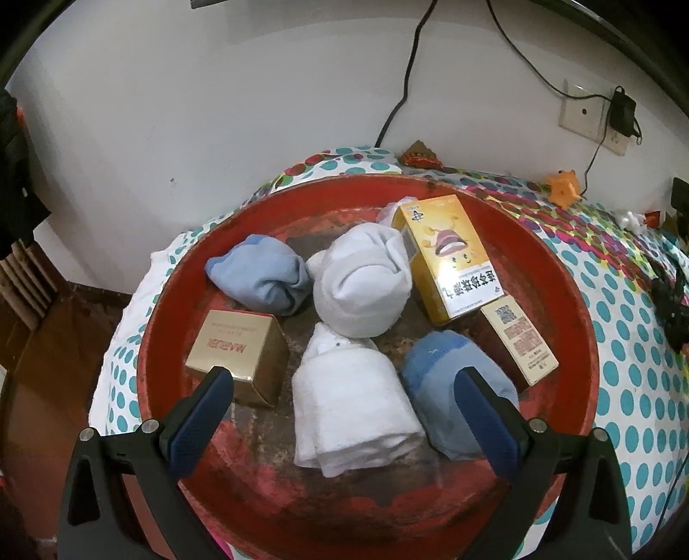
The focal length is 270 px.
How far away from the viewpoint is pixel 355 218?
27.2 centimetres

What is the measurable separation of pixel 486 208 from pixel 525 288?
84 millimetres

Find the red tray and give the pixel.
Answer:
[577,301]

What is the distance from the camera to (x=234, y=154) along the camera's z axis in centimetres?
40.8

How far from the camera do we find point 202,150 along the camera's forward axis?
405 millimetres

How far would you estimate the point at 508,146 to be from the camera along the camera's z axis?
308 millimetres

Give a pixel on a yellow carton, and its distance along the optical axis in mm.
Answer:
(448, 258), 163 mm

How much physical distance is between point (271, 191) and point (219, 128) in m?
0.20

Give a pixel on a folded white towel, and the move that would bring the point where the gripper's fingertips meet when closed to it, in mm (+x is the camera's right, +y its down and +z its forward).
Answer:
[353, 409], offset (4, 12, -32)

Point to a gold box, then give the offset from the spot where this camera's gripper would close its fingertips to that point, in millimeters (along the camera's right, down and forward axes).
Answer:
(241,353), offset (-52, -3, -3)

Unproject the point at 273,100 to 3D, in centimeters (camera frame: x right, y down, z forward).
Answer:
(-11.0, -30.0, 32.5)

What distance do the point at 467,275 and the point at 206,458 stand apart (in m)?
0.20

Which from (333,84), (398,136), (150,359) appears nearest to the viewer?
(150,359)

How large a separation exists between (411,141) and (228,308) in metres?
0.34

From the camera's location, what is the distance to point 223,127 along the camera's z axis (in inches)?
14.43

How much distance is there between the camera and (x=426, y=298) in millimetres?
177

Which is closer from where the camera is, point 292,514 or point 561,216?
point 292,514

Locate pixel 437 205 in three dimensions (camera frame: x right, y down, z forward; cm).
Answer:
(6.7, -6.2, 17.4)

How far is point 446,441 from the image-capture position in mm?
112

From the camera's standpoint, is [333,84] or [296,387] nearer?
[296,387]

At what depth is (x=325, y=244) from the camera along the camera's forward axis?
24.8cm
